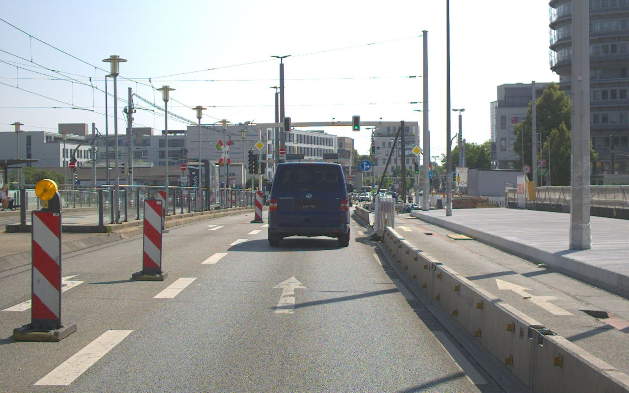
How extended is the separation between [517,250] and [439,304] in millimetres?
13128

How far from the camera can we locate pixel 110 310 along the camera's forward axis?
508 inches

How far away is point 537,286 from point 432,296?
2698 mm

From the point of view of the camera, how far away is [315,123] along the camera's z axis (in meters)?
76.3

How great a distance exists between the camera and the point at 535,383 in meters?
7.55

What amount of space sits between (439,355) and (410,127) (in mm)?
66521

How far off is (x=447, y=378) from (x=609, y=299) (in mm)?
7422

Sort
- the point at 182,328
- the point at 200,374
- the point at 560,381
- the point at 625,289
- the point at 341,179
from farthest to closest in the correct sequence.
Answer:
the point at 341,179 → the point at 625,289 → the point at 182,328 → the point at 200,374 → the point at 560,381

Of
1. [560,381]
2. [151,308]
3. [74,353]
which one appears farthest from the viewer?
[151,308]

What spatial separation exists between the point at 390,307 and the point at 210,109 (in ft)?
117

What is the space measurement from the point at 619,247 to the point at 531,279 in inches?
212

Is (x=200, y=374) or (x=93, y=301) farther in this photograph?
(x=93, y=301)

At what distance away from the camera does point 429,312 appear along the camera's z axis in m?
13.1

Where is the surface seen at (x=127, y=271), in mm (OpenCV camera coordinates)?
(-2945, 1251, 17845)

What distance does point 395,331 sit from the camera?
11.4m

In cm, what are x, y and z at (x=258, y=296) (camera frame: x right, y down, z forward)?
(-70, 135, 1463)

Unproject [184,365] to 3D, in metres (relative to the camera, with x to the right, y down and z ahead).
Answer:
(-1.05, 1.41, 9.17)

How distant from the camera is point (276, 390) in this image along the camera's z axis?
8.10m

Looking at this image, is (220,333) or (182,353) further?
(220,333)

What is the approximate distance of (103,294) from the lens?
1459 centimetres

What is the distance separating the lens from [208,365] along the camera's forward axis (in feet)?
30.4

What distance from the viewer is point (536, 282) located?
56.2 feet
